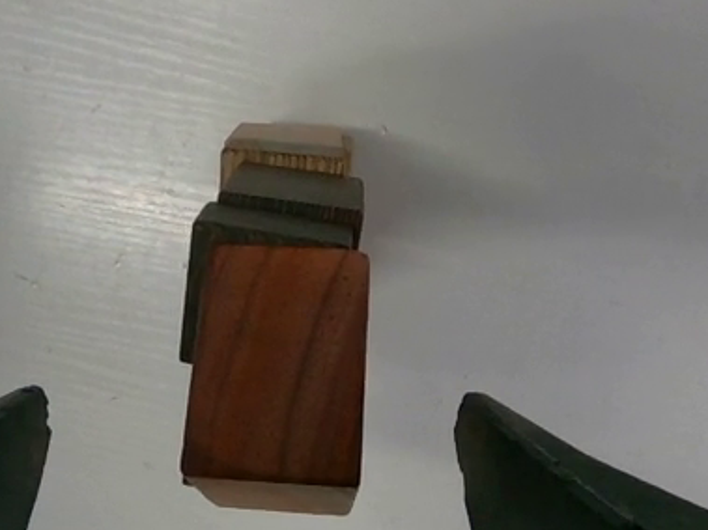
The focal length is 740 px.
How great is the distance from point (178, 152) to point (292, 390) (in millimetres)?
137

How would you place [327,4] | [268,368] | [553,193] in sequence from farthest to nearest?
1. [553,193]
2. [327,4]
3. [268,368]

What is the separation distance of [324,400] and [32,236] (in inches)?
6.66

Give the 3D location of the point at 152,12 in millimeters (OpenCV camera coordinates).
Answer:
(-64, -80, 233)

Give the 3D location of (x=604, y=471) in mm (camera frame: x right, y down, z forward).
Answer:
(34, 29, 104)

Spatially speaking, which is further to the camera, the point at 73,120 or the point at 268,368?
the point at 73,120

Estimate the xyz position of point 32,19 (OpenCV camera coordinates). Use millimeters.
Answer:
(-104, -80, 233)

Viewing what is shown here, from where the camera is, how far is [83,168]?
0.817ft

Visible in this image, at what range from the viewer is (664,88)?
0.243 m

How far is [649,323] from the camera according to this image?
0.884 feet

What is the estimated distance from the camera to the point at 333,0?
23.3 cm

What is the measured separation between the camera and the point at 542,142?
248mm

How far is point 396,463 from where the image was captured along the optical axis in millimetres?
290

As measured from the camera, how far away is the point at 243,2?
0.763 ft

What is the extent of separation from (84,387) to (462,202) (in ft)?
0.522

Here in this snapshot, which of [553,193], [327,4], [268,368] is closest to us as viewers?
[268,368]

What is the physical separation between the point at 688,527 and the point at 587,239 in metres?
0.185

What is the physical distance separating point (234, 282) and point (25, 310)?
16.8cm

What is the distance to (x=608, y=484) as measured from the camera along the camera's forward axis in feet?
0.320

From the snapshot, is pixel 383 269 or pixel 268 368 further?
pixel 383 269

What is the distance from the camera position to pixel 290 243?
0.442 feet

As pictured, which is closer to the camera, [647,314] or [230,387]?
[230,387]
